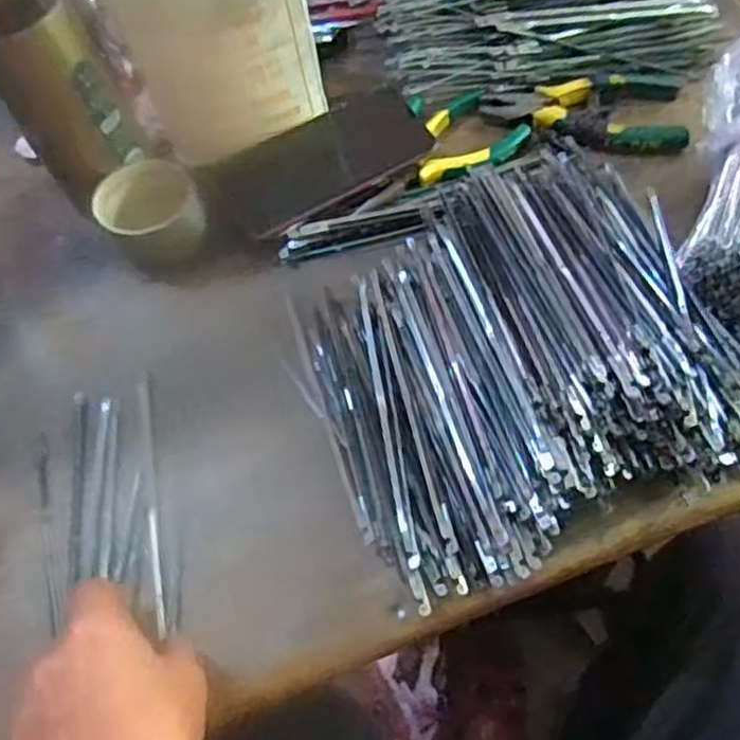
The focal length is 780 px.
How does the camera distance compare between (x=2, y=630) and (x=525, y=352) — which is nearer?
(x=525, y=352)

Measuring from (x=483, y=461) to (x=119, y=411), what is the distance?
235 mm

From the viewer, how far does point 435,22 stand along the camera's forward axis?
59.8 cm

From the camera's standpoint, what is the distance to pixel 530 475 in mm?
426

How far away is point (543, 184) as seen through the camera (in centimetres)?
50.1

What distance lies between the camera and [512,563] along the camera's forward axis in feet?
1.405

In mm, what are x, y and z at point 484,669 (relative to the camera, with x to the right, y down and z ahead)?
(153, 394, 1022)

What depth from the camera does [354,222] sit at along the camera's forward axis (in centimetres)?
54.7

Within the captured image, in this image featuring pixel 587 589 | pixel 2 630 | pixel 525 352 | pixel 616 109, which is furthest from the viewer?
pixel 587 589

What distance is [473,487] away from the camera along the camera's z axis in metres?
0.443

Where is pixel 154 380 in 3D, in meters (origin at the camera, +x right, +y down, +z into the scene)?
(-0.135, 0.006, 0.528)

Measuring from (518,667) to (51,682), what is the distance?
77.7cm

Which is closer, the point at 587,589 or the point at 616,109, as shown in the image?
the point at 616,109

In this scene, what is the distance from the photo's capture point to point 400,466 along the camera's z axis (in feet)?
1.510

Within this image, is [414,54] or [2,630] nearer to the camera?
[2,630]

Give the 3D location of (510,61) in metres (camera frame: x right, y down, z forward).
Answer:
(0.109, -0.237, 0.583)

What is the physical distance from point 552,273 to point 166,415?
0.257 meters

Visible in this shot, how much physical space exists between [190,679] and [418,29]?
483 millimetres

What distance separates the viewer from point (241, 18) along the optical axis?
49.5 centimetres

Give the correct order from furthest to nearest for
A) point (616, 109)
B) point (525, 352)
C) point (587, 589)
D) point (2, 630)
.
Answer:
point (587, 589)
point (616, 109)
point (2, 630)
point (525, 352)

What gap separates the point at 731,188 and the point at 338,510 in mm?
311

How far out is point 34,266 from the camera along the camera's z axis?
23.19 inches

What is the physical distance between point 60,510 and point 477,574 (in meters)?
0.248
